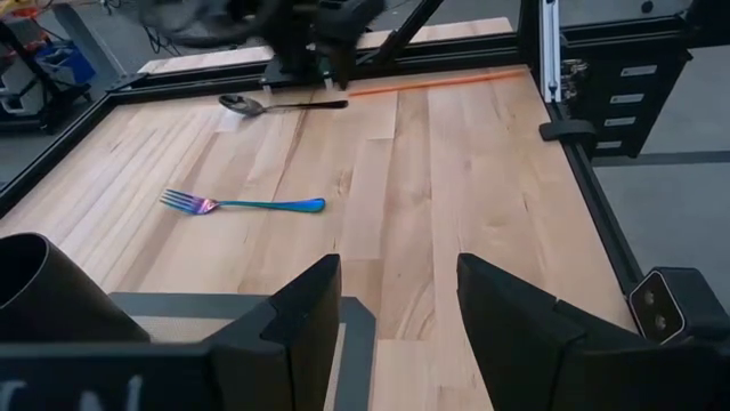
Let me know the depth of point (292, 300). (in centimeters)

Depth: 7.5 cm.

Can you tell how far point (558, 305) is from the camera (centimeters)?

The camera is 7.1 cm from point (558, 305).

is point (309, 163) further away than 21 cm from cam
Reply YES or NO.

YES.

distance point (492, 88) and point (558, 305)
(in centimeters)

It comes to 50.7 cm.

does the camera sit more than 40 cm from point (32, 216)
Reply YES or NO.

YES.

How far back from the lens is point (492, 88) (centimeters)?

Depth: 52.1 cm.

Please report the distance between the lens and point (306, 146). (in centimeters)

49.2 cm, roughly.

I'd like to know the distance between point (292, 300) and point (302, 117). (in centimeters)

Just about 50.2 cm.

